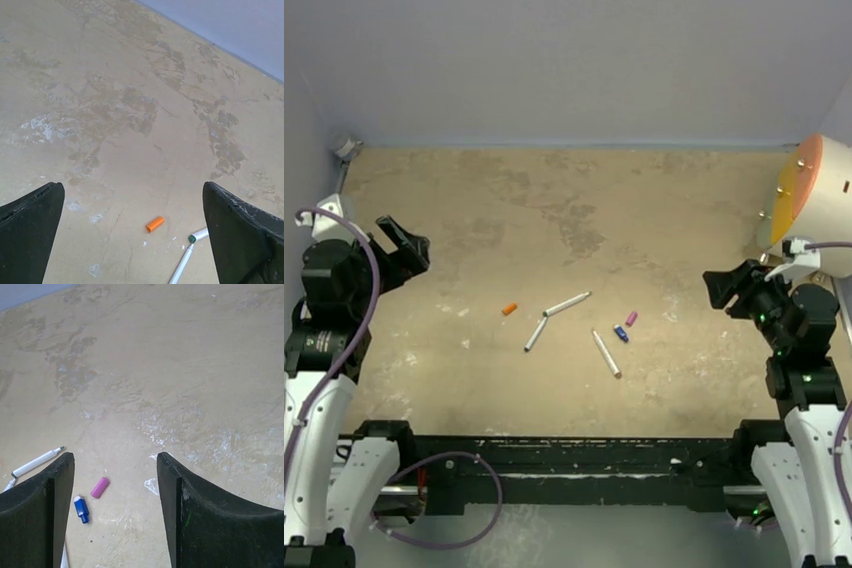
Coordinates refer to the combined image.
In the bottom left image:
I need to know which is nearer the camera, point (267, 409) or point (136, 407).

It's point (267, 409).

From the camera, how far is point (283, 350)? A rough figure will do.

Its depth is about 14 inches.

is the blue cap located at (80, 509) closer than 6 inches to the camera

No.

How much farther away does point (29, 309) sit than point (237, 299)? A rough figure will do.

9 inches more distance.

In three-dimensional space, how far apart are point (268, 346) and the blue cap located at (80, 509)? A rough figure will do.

13 inches or so.

